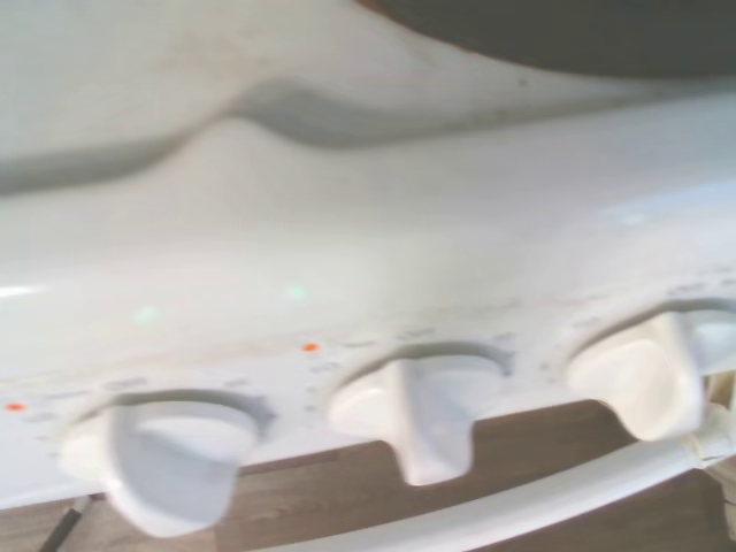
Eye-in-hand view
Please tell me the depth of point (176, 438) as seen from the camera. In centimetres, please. Approx. 17.3 cm
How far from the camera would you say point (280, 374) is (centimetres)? Approx. 17.4 cm
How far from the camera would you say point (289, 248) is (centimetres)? Approx. 13.7 cm
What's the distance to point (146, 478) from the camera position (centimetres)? Approx. 16.6 cm
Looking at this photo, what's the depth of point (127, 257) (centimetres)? Approx. 13.2 cm
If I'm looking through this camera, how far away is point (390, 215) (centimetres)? Approx. 13.8 cm
